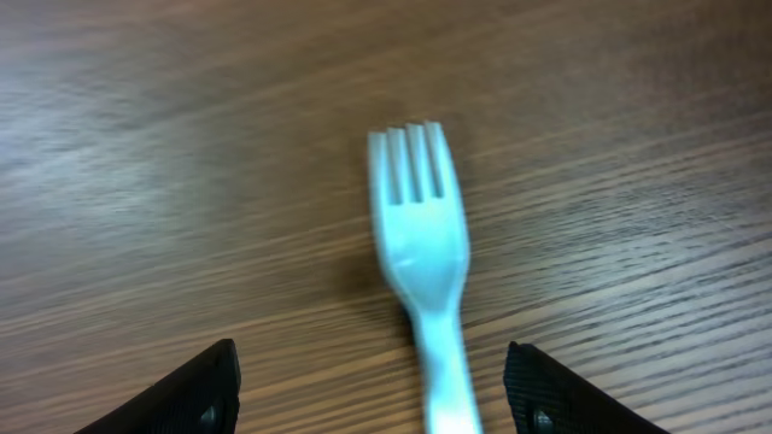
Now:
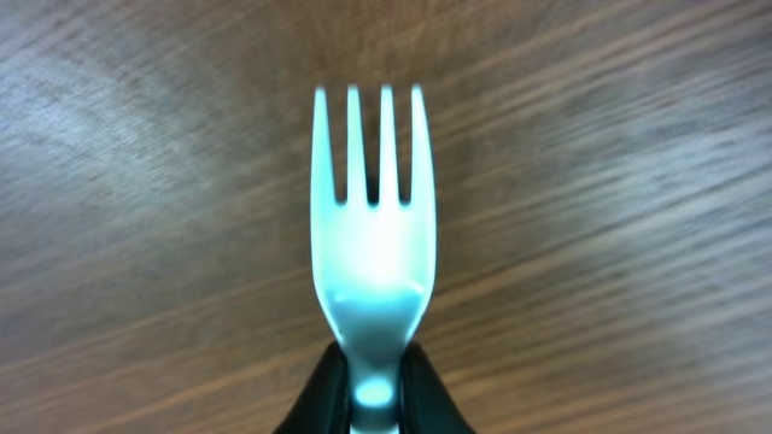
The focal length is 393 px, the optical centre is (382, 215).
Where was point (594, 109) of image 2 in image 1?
[583, 211]
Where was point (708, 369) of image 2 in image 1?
[658, 411]
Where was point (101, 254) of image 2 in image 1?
[227, 269]
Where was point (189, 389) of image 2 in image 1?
[256, 393]
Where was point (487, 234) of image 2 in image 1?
[509, 286]
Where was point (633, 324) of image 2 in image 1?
[605, 368]
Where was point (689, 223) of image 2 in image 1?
[642, 294]
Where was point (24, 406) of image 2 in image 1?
[108, 395]
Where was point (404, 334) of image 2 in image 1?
moved
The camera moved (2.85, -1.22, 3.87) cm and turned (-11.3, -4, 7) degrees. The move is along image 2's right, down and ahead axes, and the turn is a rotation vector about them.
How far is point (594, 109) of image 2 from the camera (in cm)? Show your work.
Match in image 1: (583, 211)
Lens distortion: small
With the camera's turn undone = (583, 211) rotated by (11.3, 4, -7) degrees = (618, 102)
Disparity in x = 618 - 594 = 24 px
Pixels from centre = 618 - 382 = 236 px
Depth = (focal length * move right - pixels from centre * move ahead) / disparity = (393 * 2.85 - 236 * 3.87) / 24 = (1120.05 - 913.32) / 24 = 206.73 / 24 = 8.6 cm
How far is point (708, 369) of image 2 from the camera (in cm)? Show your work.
Match in image 1: (658, 411)
Lens distortion: small
With the camera's turn undone = (658, 411) rotated by (11.3, 4, -7) degrees = (698, 295)
Disparity in y = 295 - 369 = -74 px
Pixels from centre = 295 - 215 = 80 px
Depth = (focal length * move down - pixels from centre * move ahead) / disparity = (393 * (-1.22) - 80 * 3.87) / (-74) = (-479.46 - 309.6) / (-74) = -789.06 / (-74) = 10.7 cm
